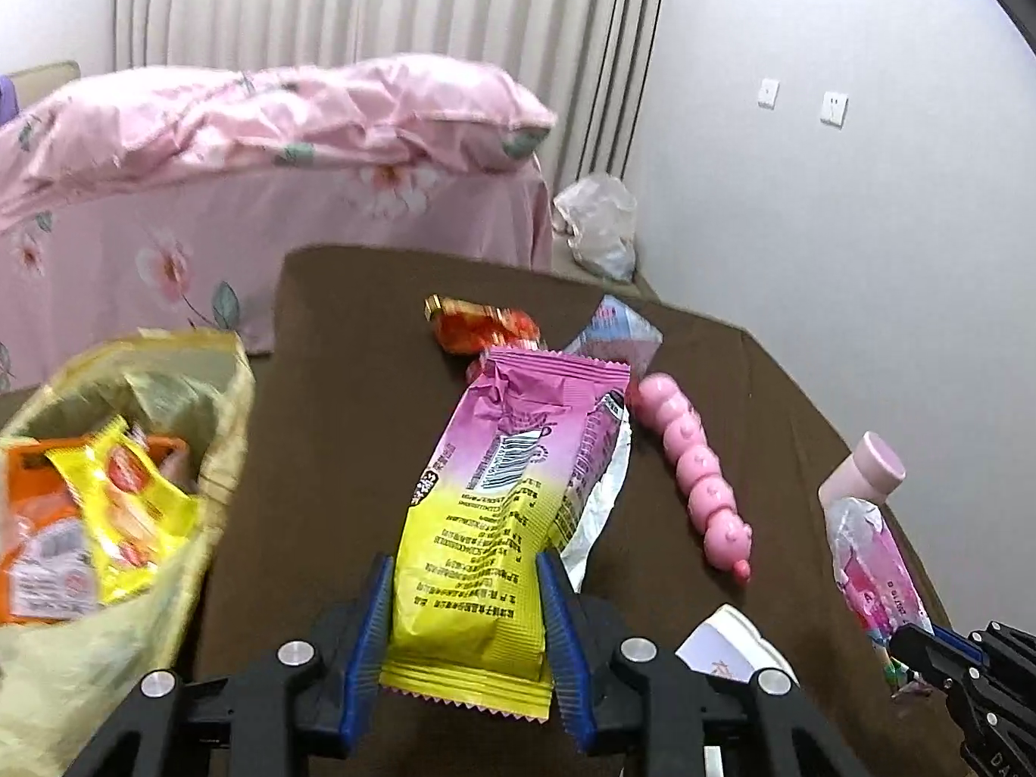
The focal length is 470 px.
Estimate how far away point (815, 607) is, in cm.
20.8
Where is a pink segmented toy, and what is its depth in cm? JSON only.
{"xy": [697, 473], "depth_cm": 23.4}
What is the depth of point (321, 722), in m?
0.06
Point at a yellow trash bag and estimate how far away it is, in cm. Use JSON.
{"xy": [81, 569], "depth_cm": 17.2}
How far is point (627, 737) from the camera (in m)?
0.06
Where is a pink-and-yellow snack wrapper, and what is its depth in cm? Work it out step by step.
Position in the image: (504, 500)
Opposite edges: (411, 502), (567, 542)
Size in pixels = √((567 − 411)² + (542 − 502)²) = 161 px
Real size ≈ 4.5 cm
Depth = focal length × real size ÷ size in pixels = 470 × 4.5 ÷ 161 = 13.1 cm
